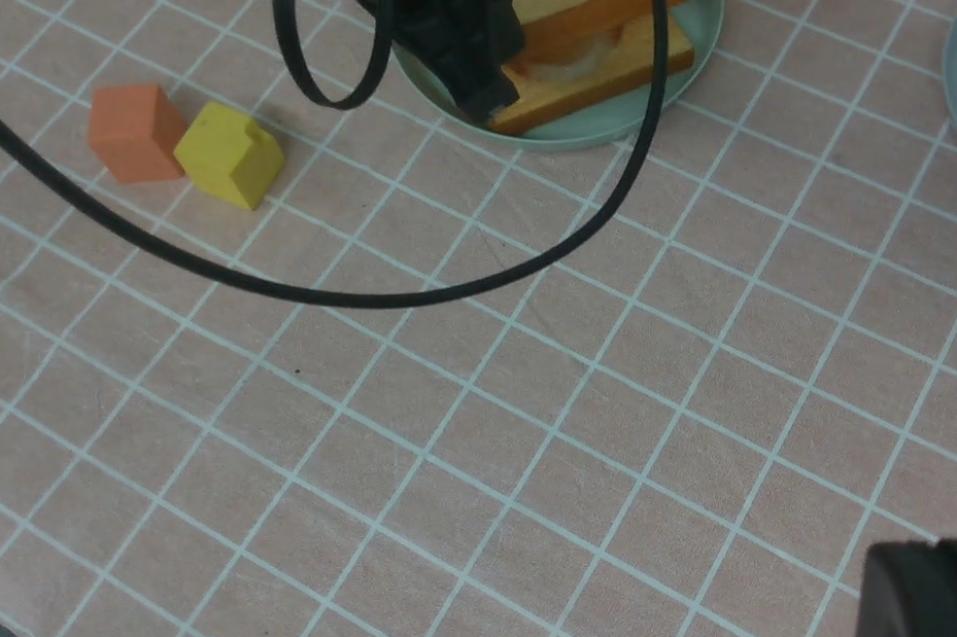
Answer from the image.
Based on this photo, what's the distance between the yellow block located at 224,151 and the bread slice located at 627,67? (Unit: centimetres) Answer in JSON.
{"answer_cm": 21.5}
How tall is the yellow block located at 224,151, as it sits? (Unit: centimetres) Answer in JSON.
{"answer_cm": 3.6}
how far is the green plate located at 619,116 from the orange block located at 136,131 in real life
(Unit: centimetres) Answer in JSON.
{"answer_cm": 25.1}
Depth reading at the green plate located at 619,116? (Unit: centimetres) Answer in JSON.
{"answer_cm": 50.9}
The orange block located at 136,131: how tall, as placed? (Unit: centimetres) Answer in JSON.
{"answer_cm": 3.7}
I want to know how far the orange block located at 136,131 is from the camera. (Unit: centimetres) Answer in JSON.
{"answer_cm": 48.0}
